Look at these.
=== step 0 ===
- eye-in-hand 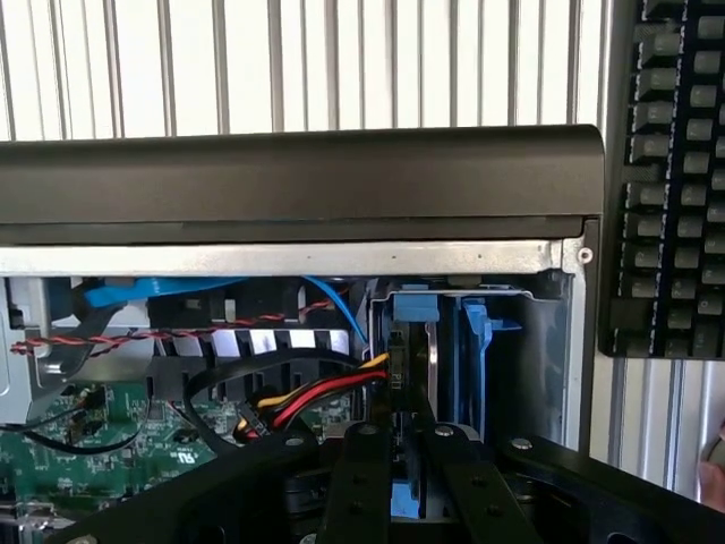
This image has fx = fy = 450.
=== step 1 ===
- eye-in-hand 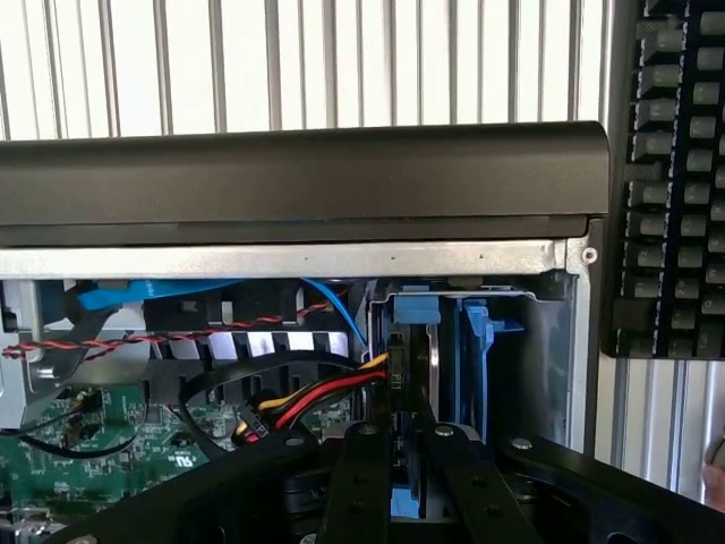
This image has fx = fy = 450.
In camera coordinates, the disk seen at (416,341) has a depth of 16.6 cm.
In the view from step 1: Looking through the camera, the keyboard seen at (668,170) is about 26.9 cm away.
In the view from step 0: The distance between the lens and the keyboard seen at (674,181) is 27.0 cm.
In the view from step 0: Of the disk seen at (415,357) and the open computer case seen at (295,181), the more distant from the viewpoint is the disk.
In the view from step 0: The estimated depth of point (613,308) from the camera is 29.5 cm.
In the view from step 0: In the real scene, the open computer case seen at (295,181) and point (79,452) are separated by 29.2 cm, point to point.
